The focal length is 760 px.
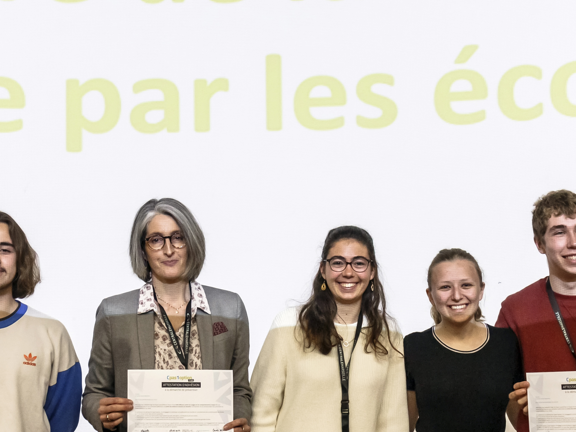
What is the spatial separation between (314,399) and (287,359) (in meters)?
0.16

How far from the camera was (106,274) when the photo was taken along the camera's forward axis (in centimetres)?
347

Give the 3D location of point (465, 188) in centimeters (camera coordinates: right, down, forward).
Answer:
(81, -12, 354)

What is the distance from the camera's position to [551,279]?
2664mm

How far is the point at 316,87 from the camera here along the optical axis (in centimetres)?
360

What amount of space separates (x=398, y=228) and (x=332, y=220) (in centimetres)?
31

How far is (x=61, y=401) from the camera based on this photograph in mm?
2468

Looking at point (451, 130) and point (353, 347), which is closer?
point (353, 347)

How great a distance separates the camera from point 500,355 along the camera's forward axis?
8.16 feet

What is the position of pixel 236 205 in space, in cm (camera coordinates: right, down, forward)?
(-24, -5, 356)

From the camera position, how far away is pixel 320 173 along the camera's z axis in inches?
140

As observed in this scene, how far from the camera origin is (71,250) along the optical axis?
3.47 metres

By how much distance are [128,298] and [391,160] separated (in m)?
1.58

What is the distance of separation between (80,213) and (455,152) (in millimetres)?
1759

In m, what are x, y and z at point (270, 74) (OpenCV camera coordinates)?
(-0.09, -0.66, 3.61)

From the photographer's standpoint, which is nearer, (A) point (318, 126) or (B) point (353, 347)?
(B) point (353, 347)

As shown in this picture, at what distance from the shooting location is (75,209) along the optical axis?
3491mm

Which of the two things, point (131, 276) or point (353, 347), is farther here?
point (131, 276)

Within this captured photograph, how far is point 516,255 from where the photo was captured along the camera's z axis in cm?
348

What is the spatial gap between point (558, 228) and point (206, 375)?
1.27 metres

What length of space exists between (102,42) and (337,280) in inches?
71.6
